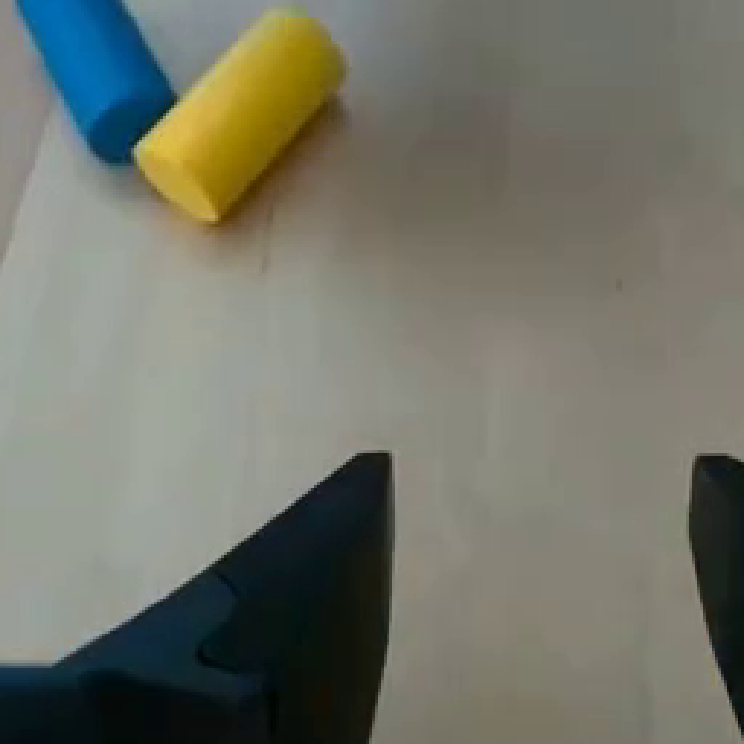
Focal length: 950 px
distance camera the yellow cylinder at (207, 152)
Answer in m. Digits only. 0.255
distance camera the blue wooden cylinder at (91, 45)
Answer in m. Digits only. 0.263
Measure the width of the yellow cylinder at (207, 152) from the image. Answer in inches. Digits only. 1.1
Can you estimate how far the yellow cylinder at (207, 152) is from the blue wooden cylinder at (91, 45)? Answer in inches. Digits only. 1.9
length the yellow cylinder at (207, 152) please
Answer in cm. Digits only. 6.6
